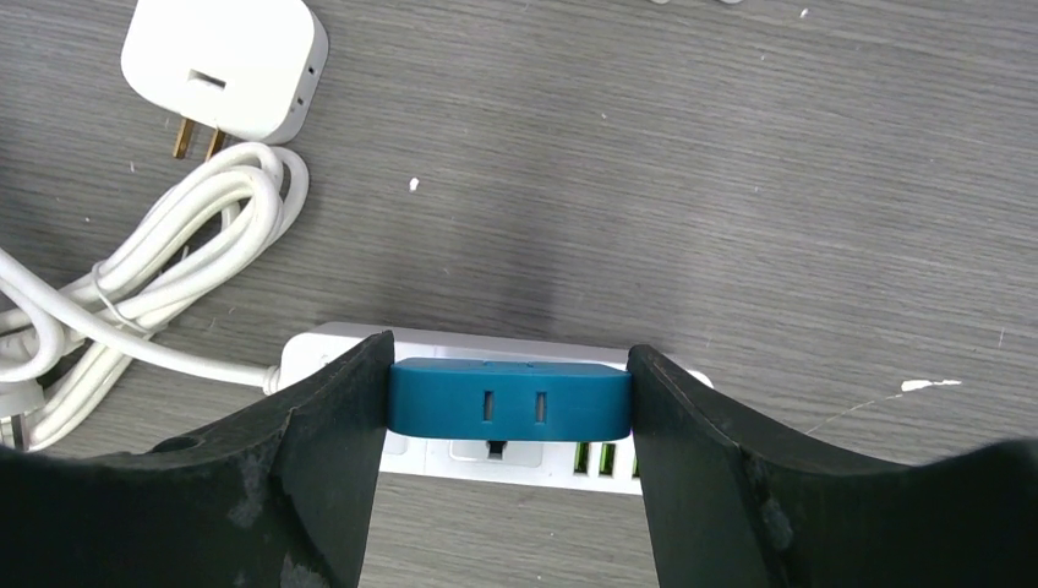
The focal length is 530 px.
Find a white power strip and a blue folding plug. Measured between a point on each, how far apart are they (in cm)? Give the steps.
White power strip: pixel (582, 466), depth: about 19.7 cm
Blue folding plug: pixel (459, 398), depth: about 12.2 cm
Offset in the image plane: about 5.4 cm
Depth offset = 19.7 - 12.2 = 7.5 cm
Straight-line distance = sqrt(offset in the image plane^2 + depth offset^2) = sqrt(5.4^2 + 7.5^2) = 9.2 cm
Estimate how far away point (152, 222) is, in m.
0.193
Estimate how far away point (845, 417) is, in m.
0.226
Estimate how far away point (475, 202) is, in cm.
21.7
